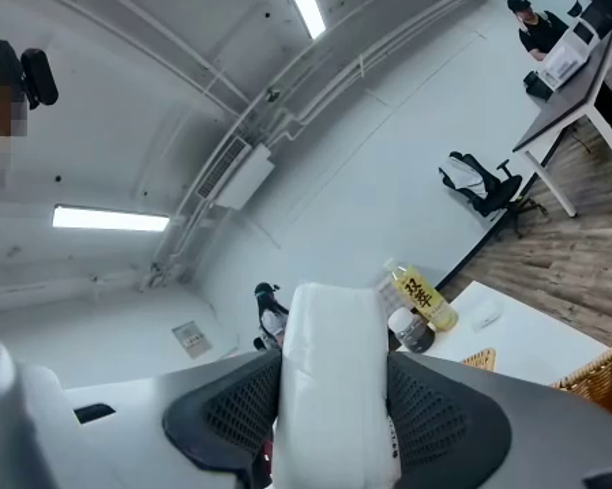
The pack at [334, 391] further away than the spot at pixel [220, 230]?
no
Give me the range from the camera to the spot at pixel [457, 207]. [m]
2.164 meters from the camera.
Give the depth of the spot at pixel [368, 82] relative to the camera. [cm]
That's 254.4 centimeters.
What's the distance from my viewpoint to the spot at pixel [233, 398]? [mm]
67 millimeters, roughly.
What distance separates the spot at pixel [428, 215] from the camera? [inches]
Somewhere near 90.5 inches.
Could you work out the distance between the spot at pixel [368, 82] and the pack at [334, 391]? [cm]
They're about 363.1 centimeters apart.
